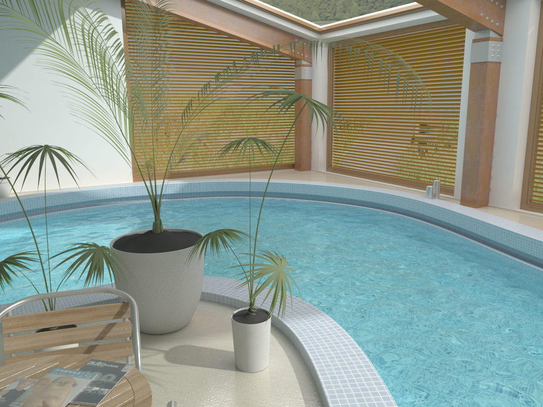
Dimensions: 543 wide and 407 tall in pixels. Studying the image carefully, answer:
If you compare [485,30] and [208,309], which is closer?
[208,309]

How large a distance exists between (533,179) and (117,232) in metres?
6.27

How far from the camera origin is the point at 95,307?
2.20 m

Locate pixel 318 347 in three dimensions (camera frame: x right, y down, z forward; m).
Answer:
(0.30, 0.92, 2.98)

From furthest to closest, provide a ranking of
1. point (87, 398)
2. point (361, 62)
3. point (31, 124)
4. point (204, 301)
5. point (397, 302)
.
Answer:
point (361, 62)
point (31, 124)
point (397, 302)
point (204, 301)
point (87, 398)

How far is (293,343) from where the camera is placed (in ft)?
10.5

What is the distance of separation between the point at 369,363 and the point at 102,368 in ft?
5.63

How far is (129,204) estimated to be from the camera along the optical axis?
903 cm

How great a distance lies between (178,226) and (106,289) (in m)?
5.18

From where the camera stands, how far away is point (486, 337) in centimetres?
379

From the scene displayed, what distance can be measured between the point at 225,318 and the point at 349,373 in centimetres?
119

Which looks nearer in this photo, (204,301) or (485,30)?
(204,301)

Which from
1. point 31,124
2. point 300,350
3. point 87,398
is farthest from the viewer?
point 31,124

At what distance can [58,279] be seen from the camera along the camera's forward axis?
5140 millimetres

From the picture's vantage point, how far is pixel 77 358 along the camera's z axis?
166 cm

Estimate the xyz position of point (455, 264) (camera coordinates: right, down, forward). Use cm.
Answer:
(216, 71, 553)

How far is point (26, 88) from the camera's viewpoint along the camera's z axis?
8.65 m

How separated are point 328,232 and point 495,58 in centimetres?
354

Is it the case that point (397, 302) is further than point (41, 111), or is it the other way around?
point (41, 111)

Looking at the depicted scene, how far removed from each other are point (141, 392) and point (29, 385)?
0.37 metres

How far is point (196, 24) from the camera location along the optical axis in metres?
9.89

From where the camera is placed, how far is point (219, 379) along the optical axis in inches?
110

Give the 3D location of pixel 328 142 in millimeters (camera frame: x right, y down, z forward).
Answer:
(1372, -1474, 11314)
